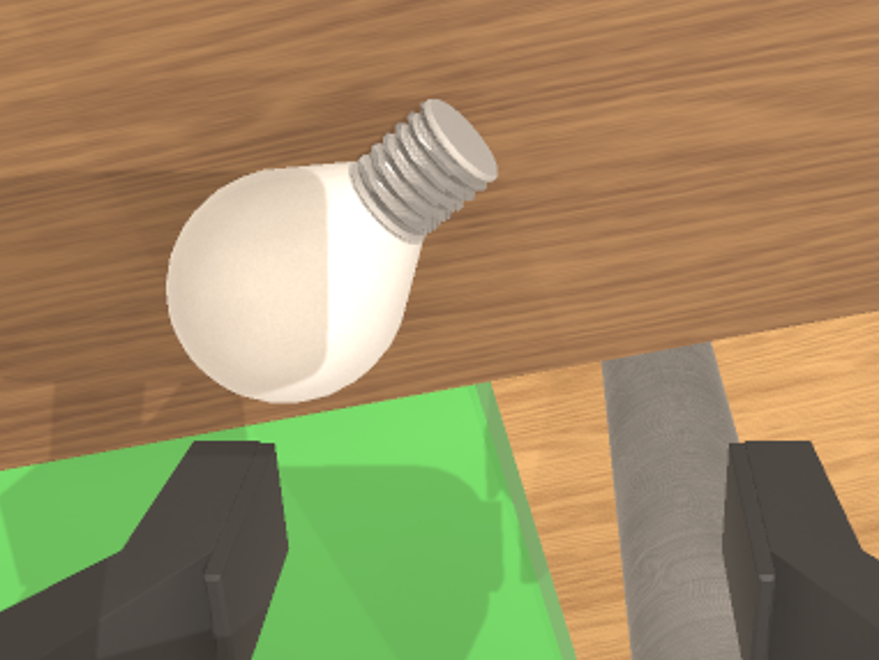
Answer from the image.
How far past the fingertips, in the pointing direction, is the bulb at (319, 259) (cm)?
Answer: 9cm.
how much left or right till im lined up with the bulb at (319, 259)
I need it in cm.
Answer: Roughly 5cm left.
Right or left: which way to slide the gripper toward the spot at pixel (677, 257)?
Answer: Right for the spot at pixel (677, 257).
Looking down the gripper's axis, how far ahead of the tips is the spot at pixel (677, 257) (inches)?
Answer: Looks like 6in.
